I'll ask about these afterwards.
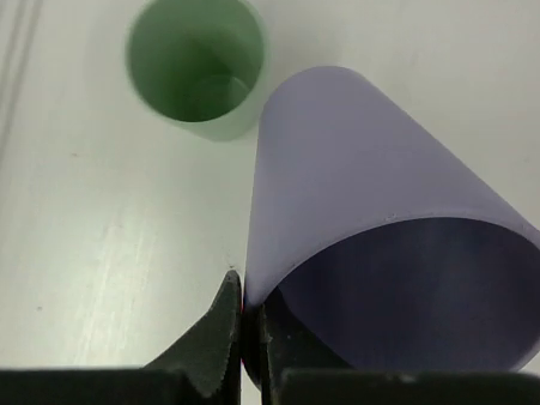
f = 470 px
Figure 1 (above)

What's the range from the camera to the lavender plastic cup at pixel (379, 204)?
Maybe 10.7 cm.
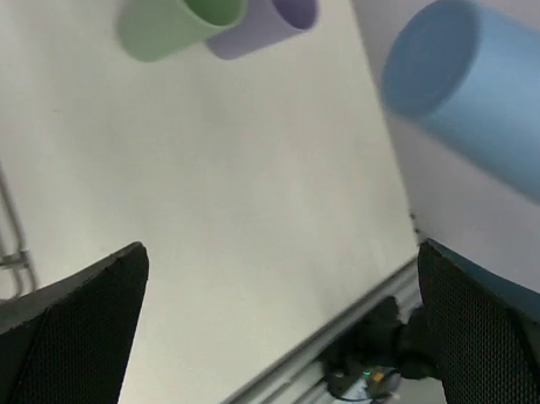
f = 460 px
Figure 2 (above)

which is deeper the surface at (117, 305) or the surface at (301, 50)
Farther: the surface at (301, 50)
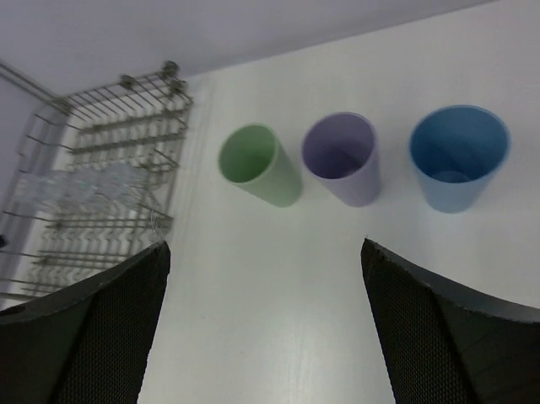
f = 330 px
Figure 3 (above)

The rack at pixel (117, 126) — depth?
The rack at pixel (117, 126) sits about 76.6 cm away.
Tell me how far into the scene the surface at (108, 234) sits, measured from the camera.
Its depth is about 65.6 cm.
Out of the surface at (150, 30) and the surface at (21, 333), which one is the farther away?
My answer is the surface at (150, 30).
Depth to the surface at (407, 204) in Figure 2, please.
82.9 cm, roughly.
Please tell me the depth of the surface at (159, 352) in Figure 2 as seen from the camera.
Looks like 46.7 cm.
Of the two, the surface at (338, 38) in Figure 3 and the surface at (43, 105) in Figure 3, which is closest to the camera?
The surface at (338, 38) in Figure 3.
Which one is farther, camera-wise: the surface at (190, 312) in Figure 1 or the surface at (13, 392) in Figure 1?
The more distant is the surface at (190, 312) in Figure 1.
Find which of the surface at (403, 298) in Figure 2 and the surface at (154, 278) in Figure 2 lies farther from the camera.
The surface at (403, 298) in Figure 2 is the farther one.
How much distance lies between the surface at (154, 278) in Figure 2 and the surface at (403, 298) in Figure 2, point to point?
roughly 46.7 cm
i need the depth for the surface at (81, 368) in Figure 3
Roughly 7.9 cm.
